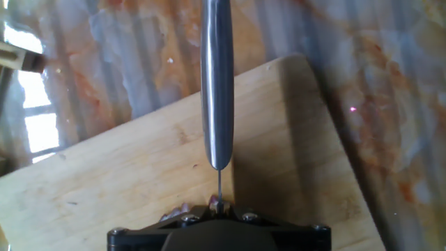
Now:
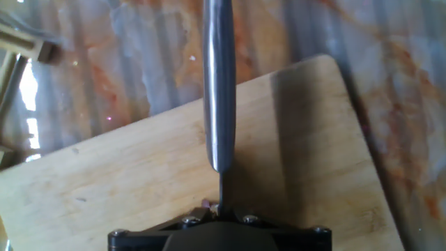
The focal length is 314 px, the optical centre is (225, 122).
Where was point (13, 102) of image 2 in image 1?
[3, 112]
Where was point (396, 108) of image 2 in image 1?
[368, 99]
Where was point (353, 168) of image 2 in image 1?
[328, 160]
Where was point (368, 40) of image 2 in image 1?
[339, 35]
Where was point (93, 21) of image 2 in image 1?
[72, 29]
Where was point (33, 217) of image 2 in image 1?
[29, 221]
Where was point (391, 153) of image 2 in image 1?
[365, 143]
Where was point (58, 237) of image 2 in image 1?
[54, 238]
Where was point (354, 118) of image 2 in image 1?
[327, 113]
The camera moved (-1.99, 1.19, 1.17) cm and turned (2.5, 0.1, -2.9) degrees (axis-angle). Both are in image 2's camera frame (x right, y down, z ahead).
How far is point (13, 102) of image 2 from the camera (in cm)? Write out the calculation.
In image 1: (3, 112)
Lens distortion: small
Corrected for the turn = (3, 112) rotated by (-2.5, -0.1, 2.9) degrees = (3, 114)
Disparity in y = 114 - 102 = 12 px
Pixels from centre = 114 - 122 = -8 px
Depth = (focal length * move down - pixels from centre * move ahead) / disparity = (314 * 1.19 - (-8) * 1.17) / 12 = (373.66 - (-9.36)) / 12 = 383.02 / 12 = 31.9 cm
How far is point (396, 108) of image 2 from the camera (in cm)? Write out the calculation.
In image 1: (368, 99)
Lens distortion: small
Corrected for the turn = (368, 99) rotated by (-2.5, -0.1, 2.9) degrees = (368, 120)
Disparity in x = 368 - 396 = -28 px
Pixels from centre = 368 - 225 = 143 px
Depth = (focal length * move right - pixels from centre * move ahead) / disparity = (314 * (-1.99) - 143 * 1.17) / (-28) = (-624.86 - 167.31) / (-28) = -792.17 / (-28) = 28.3 cm
